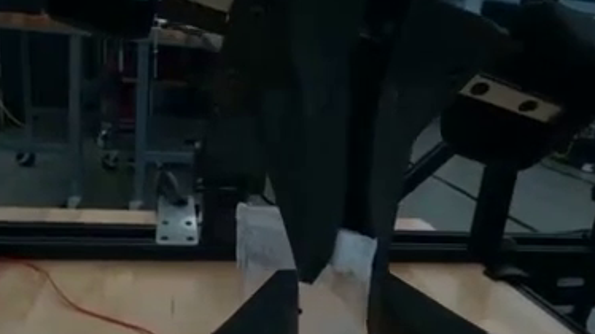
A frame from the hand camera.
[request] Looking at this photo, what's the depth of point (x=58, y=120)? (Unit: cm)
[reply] 353.1 centimetres.
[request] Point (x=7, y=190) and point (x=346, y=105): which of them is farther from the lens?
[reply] Point (x=7, y=190).
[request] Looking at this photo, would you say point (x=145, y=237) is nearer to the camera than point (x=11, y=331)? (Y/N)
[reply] N.
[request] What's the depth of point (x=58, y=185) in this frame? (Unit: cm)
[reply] 302.6 centimetres.
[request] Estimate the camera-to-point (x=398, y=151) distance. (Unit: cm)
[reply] 13.6 centimetres.
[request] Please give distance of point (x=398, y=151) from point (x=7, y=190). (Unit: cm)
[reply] 320.7 centimetres.
